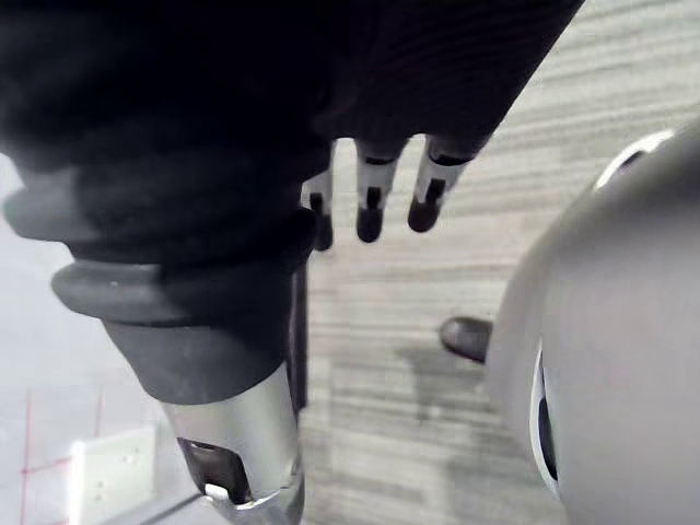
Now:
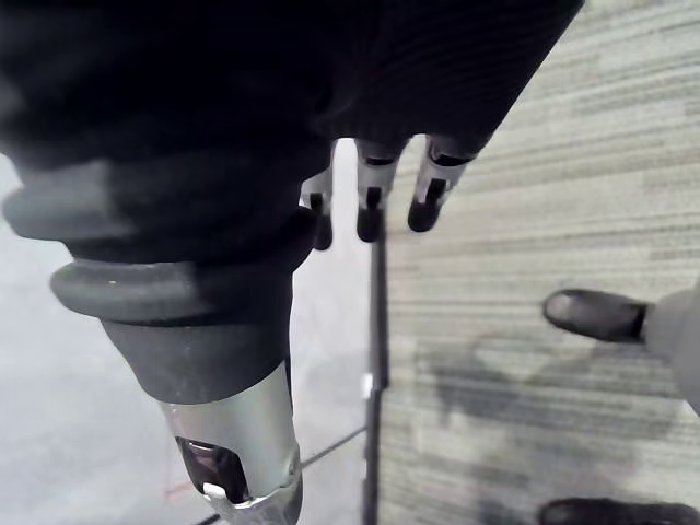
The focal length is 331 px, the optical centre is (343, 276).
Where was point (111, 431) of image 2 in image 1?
out of view
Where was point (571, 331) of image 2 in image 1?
[461, 356]
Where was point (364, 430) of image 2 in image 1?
hidden
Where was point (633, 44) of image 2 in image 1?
[521, 95]
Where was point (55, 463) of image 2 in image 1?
out of view
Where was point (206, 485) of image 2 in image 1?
on the gripper
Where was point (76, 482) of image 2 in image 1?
out of view
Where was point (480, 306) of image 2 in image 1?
[388, 331]
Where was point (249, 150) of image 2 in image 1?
on the gripper
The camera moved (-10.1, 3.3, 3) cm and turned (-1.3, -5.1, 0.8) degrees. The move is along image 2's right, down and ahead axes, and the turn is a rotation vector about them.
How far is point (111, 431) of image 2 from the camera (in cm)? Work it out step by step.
Same point in image 1: out of view, so can't triangulate
Depth by eye ≈ 24.2 cm
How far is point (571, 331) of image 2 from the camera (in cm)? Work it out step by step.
Same point in image 1: (461, 356)
Lens distortion: small
Corrected for the turn = (461, 356) rotated by (1.3, 5.1, -0.8) degrees = (496, 349)
Shift in x = 496 - 571 = -75 px
Pixels from centre = 496 - 343 = 153 px
Depth = (focal length * move right - pixels from centre * move ahead) / shift = (331 * (-10.1) - 153 * 3) / (-75) = (-3343.1 - 459) / (-75) = -3802.1 / (-75) = 50.7 cm
